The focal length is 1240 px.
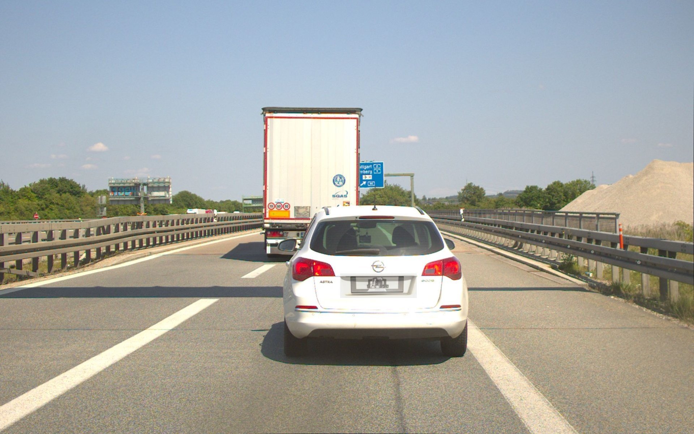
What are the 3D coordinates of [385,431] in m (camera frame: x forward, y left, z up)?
(8.21, -0.27, -1.44)

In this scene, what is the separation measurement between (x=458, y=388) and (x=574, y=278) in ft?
47.6

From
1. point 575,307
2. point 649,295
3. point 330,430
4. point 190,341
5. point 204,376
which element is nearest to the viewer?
point 330,430

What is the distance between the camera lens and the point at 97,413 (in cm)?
885

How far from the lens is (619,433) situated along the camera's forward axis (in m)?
8.09

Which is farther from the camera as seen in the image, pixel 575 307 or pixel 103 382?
pixel 575 307

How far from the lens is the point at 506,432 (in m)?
8.11

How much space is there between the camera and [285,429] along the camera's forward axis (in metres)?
8.27

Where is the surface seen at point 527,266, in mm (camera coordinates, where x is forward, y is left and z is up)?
(28813, -4260, -1232)

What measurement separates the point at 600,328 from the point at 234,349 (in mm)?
4662

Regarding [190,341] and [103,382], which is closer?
[103,382]

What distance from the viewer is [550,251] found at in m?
34.1

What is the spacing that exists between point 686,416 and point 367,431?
2.33 m

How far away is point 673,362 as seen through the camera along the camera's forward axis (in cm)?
1153

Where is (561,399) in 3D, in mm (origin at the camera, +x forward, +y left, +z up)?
(9435, -1650, -1412)

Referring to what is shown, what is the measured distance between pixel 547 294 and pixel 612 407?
11072 millimetres

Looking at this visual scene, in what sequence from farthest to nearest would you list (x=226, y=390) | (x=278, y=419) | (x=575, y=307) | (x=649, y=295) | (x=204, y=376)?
(x=649, y=295) > (x=575, y=307) > (x=204, y=376) > (x=226, y=390) > (x=278, y=419)

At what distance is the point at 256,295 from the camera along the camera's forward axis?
20.1 m

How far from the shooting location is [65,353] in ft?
40.8

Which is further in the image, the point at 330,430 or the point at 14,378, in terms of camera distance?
the point at 14,378

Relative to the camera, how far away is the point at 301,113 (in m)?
32.0

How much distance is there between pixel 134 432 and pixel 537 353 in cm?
535

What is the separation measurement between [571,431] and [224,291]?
13.4 m
